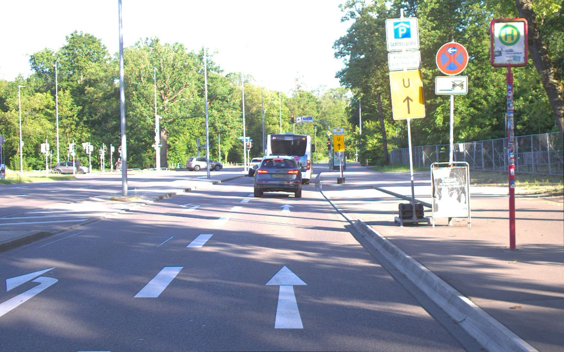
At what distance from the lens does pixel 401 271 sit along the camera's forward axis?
42.5ft

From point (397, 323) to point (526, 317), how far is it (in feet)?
3.92

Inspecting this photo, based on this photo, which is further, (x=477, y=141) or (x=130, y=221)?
(x=477, y=141)

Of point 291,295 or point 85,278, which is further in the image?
point 85,278

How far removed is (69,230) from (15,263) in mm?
5720

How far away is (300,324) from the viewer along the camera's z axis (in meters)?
8.92

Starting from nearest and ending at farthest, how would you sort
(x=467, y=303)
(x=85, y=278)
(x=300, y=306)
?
(x=467, y=303), (x=300, y=306), (x=85, y=278)

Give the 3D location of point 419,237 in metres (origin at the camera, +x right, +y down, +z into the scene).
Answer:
(2.21, 1.02, 15.99)

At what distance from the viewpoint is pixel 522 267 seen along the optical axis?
37.6ft

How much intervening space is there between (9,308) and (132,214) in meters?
15.5

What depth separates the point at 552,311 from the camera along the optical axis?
8471mm

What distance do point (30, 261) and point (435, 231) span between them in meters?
6.87

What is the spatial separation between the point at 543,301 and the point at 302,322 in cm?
217

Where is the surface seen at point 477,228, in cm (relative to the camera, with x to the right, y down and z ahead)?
(344, 97, 1752)

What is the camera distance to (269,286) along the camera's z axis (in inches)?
448

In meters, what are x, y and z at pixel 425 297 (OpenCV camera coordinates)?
(1.54, 1.32, 10.66)

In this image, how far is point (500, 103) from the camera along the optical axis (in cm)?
7896

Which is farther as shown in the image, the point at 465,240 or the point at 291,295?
the point at 465,240

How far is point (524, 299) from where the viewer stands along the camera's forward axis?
9.16 meters

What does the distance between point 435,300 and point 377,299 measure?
0.60 metres

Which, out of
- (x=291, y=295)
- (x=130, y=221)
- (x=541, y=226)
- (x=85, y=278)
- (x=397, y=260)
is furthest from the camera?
(x=130, y=221)

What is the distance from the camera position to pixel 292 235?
61.1 feet

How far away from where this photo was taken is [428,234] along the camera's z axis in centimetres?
1655
